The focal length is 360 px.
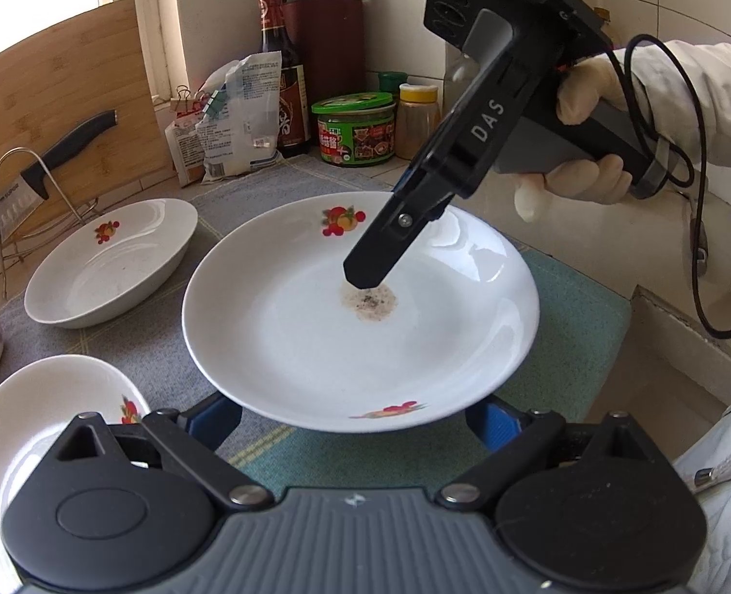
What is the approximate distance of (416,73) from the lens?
435 millimetres

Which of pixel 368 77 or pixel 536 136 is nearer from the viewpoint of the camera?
pixel 536 136

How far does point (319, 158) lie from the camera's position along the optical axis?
0.457 meters

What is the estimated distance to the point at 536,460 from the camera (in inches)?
2.85

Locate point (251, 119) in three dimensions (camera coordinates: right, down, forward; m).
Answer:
(-0.140, -0.220, 0.394)

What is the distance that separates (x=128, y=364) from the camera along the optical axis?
208 millimetres

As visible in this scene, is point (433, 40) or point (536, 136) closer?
point (536, 136)

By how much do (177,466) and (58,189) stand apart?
0.383 m

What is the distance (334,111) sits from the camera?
382 mm

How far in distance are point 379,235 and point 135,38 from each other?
0.415m

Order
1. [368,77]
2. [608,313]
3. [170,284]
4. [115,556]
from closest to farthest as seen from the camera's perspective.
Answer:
[115,556]
[608,313]
[170,284]
[368,77]

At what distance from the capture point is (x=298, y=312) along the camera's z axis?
0.185 m

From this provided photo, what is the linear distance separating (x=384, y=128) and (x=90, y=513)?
0.443m

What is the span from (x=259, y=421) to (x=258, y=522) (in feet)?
0.424

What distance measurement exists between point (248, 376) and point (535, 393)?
0.148 meters

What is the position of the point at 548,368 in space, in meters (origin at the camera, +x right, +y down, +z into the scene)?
(0.108, 0.042, 0.192)

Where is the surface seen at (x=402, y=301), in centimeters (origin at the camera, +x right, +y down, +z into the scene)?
(1.9, 0.3, 19.1)

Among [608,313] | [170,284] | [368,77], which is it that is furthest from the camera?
[368,77]

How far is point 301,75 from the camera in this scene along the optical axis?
1.336 feet

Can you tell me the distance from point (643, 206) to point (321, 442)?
0.500 meters

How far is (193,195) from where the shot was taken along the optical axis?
1.305ft

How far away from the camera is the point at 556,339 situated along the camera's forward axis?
8.25 inches

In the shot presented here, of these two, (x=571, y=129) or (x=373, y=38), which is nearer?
(x=571, y=129)
